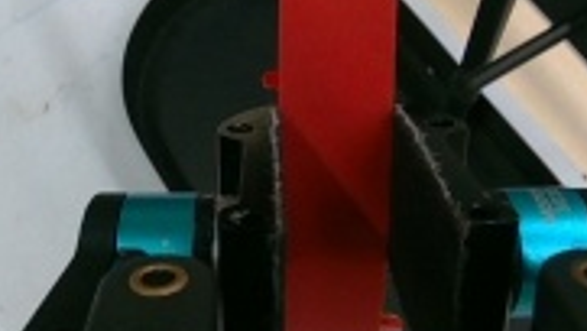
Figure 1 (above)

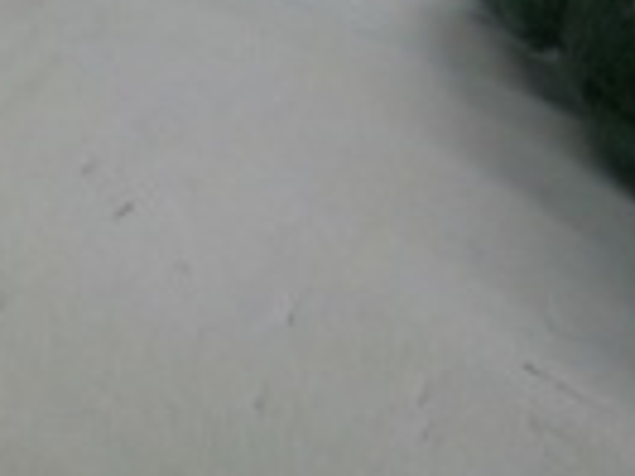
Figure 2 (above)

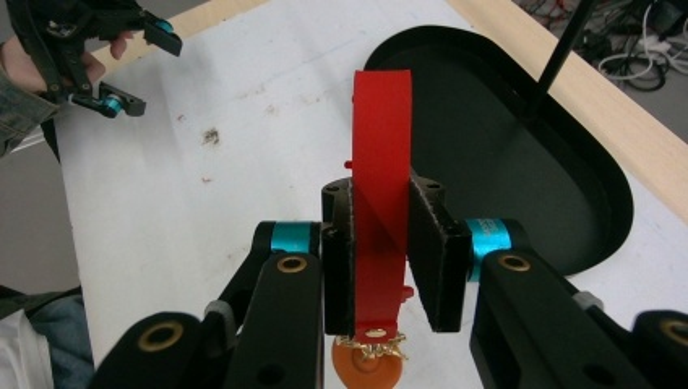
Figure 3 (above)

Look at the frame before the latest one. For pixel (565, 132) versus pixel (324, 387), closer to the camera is pixel (324, 387).
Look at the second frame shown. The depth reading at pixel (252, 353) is 19.1 centimeters.
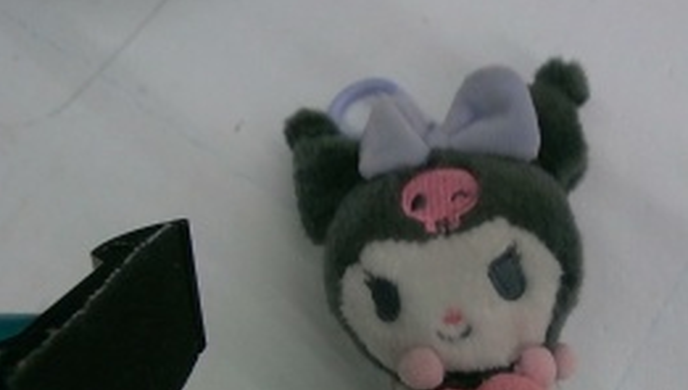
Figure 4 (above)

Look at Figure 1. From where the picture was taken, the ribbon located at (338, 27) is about 9.3 centimeters away.
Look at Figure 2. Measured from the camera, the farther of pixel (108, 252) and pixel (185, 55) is pixel (185, 55).
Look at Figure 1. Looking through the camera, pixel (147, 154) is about 34.7 centimeters away.
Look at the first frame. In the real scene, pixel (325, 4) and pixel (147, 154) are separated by 26.6 centimeters, point to point.
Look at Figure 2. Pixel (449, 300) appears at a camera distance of 20.1 centimeters.
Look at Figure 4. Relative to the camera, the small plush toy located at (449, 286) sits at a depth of 12.5 centimeters.
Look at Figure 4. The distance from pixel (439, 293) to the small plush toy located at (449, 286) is 0.3 centimeters.
